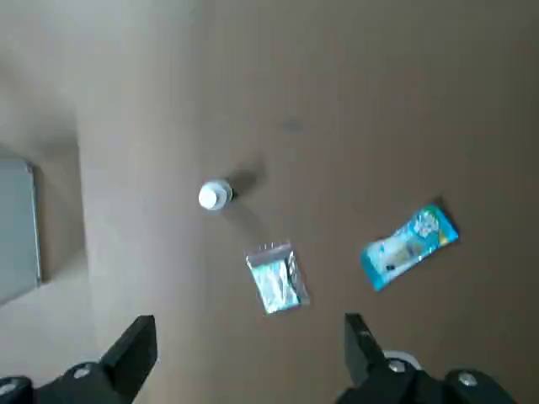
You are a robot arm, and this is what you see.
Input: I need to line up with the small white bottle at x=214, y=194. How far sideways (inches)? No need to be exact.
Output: 3 to the left
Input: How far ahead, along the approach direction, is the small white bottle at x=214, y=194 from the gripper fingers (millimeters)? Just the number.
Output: 356
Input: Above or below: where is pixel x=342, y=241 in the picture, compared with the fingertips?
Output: above
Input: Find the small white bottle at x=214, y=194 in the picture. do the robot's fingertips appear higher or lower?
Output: lower
